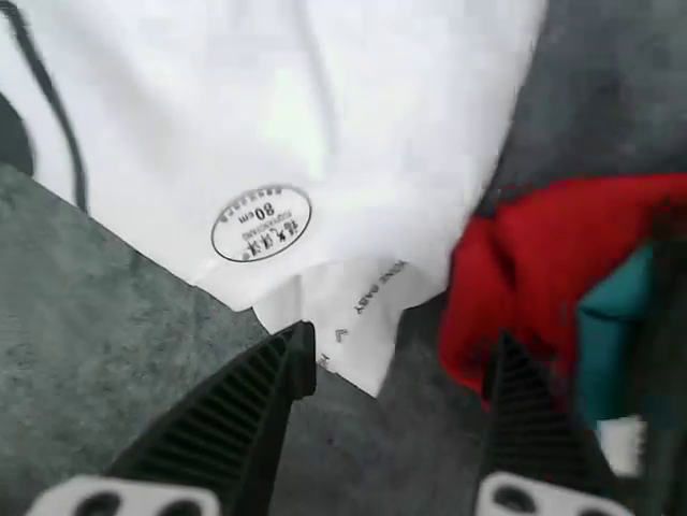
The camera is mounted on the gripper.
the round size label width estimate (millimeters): 25
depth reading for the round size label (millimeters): 179
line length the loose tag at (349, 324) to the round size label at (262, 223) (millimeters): 50
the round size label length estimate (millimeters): 39
